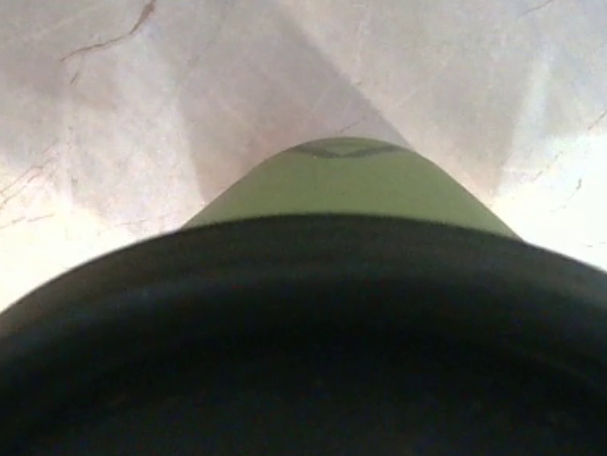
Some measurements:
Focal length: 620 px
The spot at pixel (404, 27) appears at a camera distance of 0.135 m.
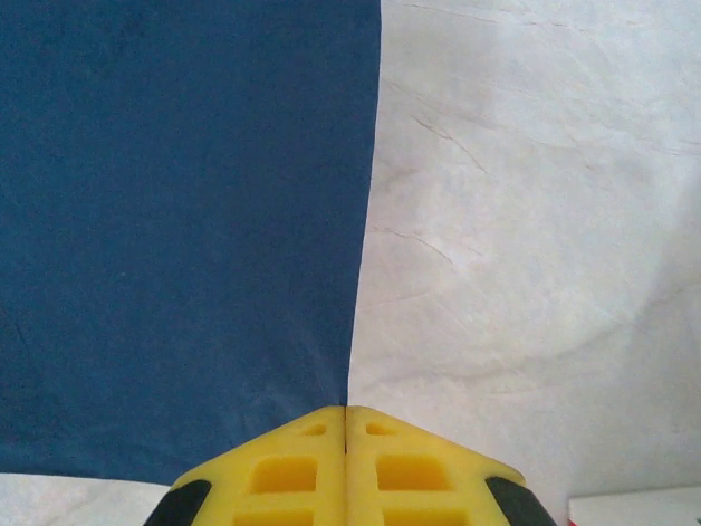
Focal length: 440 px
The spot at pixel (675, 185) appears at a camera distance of 0.262 m.
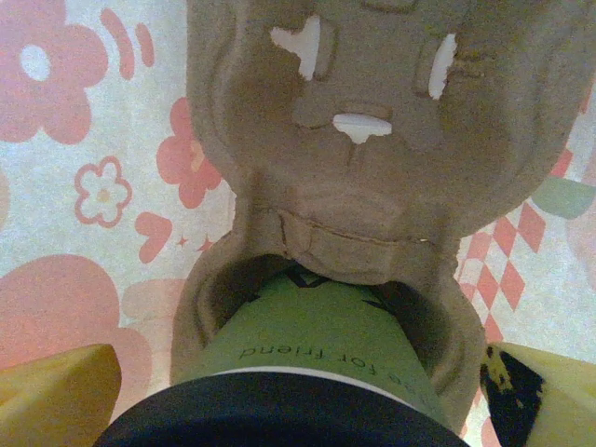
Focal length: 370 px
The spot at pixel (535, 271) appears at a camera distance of 0.182 m.
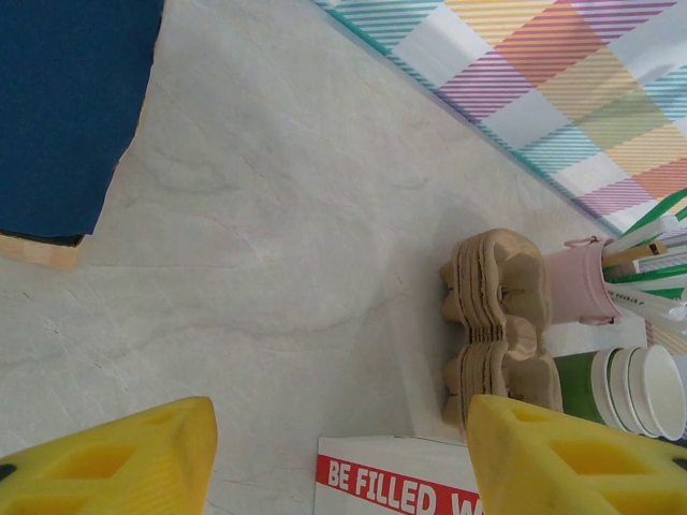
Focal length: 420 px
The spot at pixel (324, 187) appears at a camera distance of 0.407 m.
